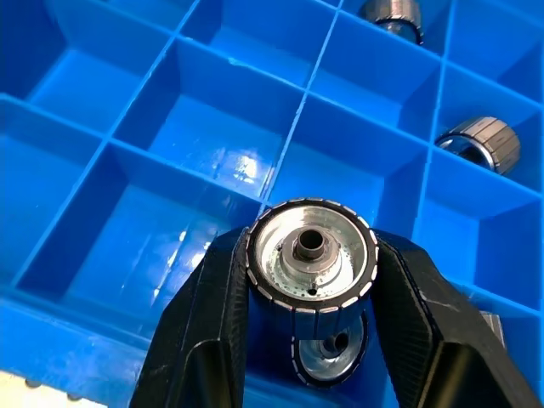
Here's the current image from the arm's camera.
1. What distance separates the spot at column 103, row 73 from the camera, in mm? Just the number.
156
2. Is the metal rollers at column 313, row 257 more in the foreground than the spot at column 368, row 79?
Yes
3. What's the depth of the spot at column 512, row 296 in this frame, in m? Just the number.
0.134
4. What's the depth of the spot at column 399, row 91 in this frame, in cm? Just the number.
17.7
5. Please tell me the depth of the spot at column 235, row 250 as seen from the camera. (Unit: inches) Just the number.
3.3
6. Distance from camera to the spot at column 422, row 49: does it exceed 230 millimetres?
No
